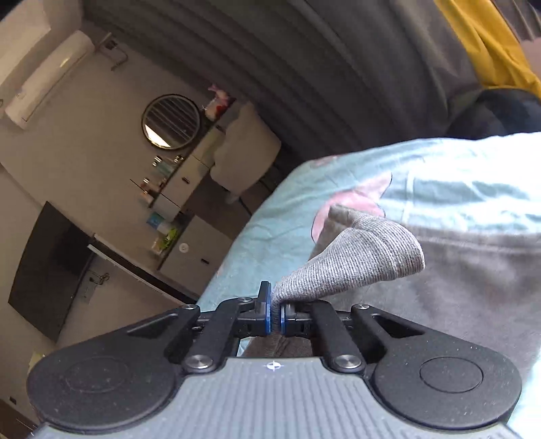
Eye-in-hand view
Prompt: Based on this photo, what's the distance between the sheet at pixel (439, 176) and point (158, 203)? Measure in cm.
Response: 142.8 centimetres

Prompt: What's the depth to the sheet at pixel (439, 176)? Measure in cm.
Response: 25.6 centimetres

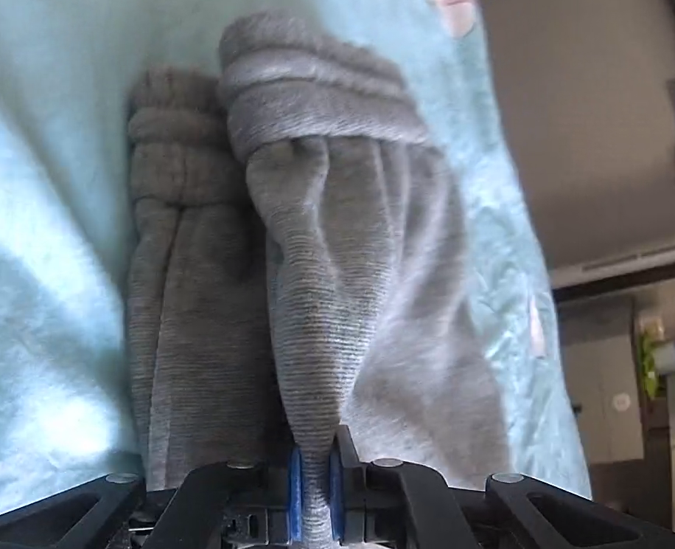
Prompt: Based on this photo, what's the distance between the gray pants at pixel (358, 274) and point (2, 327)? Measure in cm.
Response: 10.2 centimetres

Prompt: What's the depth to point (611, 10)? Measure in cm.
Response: 155.5 centimetres

